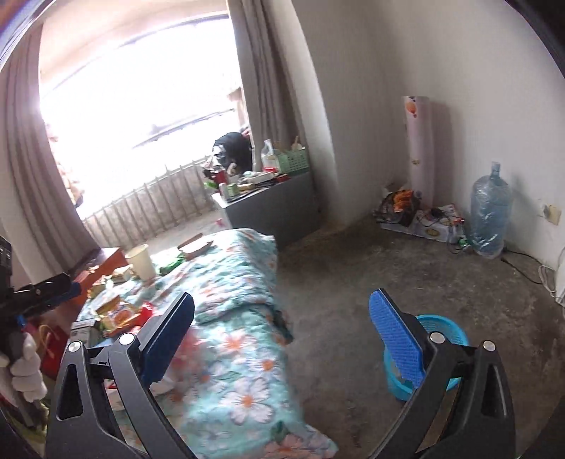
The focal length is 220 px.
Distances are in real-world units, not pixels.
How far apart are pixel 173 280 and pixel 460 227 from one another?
4.530 feet

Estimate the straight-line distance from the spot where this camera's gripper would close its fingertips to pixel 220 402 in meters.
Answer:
0.22

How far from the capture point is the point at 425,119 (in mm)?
897

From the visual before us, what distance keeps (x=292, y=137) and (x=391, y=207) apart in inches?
32.46

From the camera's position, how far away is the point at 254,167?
4.783 ft

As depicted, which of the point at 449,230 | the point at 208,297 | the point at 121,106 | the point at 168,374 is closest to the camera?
the point at 168,374

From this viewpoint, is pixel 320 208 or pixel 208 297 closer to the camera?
pixel 208 297

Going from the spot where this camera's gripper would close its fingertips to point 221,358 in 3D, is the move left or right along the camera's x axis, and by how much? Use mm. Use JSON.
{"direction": "left", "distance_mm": 90}

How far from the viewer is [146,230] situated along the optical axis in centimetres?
222.3

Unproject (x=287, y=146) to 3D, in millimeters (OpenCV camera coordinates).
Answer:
(51, -593, 1398)

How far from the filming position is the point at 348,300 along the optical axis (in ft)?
3.00

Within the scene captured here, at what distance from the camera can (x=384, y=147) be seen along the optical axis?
1336 mm

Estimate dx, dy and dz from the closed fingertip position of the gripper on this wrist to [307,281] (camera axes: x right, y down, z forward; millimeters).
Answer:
(138, 211, 960)

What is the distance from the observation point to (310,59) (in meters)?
0.92

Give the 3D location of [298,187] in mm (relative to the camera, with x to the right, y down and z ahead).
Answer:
(117, -282, 1303)

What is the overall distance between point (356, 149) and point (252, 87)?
30.99 inches

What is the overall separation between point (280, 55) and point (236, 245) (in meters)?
1.35

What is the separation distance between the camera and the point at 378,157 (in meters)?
1.34

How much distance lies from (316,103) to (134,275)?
1.23 meters

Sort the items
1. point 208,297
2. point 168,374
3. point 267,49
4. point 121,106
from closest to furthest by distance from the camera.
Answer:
point 168,374, point 208,297, point 267,49, point 121,106

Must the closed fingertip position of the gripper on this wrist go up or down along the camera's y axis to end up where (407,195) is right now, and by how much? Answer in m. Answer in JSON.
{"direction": "up", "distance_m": 0.261}

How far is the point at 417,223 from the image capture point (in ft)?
3.54

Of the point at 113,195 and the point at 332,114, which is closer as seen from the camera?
the point at 332,114

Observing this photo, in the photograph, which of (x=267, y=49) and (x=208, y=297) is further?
(x=267, y=49)

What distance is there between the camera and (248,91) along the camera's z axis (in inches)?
46.96

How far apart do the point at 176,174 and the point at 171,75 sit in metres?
1.26

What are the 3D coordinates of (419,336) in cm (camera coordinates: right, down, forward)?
(5.6, 4.1, 6.7)
